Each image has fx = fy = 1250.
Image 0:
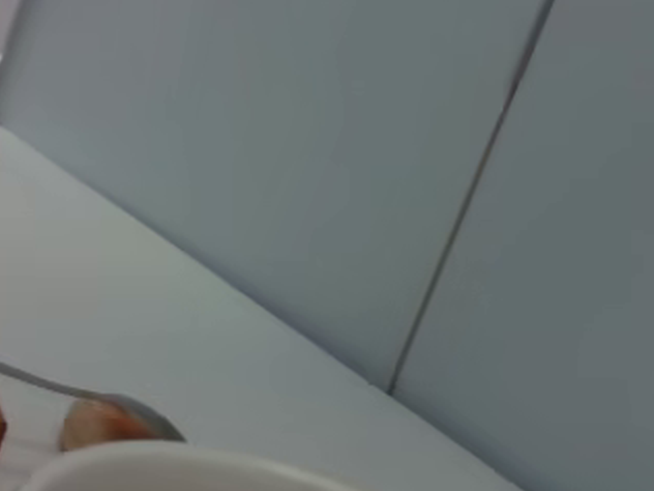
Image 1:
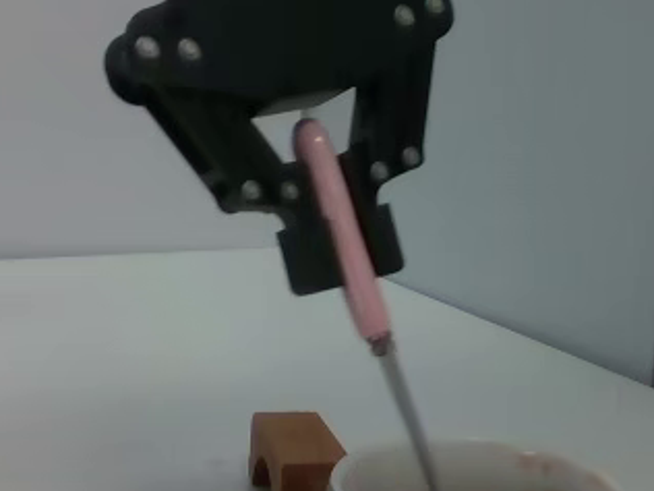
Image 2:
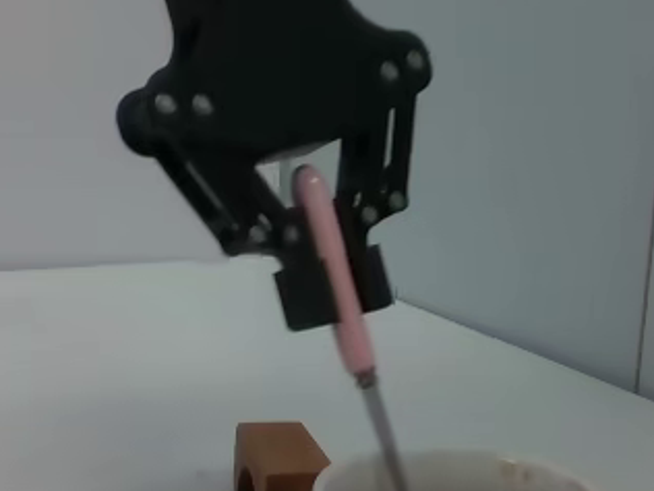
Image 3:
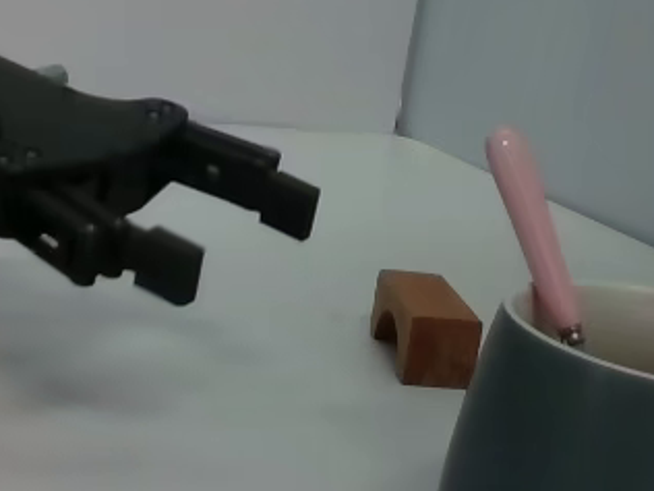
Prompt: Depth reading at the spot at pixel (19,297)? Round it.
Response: 52 cm

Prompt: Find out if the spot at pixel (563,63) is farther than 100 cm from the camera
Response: no

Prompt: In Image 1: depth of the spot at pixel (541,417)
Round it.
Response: 66 cm

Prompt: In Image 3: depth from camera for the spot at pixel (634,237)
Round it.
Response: 81 cm

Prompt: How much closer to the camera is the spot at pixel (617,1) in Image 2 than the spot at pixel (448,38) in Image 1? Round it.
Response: 14 cm

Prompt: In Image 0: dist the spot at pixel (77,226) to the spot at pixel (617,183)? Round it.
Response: 29 cm

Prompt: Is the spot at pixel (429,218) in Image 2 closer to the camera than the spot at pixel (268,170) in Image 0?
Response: no

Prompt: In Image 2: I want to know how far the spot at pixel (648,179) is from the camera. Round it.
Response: 71 cm

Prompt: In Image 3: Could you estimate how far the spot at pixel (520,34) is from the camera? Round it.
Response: 90 cm

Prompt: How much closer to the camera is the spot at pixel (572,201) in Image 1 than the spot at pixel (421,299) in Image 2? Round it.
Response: 12 cm

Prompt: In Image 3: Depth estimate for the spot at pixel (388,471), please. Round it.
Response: 41 cm

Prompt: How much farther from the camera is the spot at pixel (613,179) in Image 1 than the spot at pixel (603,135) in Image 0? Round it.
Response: 21 cm

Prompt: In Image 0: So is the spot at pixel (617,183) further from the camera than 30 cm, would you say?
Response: yes

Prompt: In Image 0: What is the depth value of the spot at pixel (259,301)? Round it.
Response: 66 cm

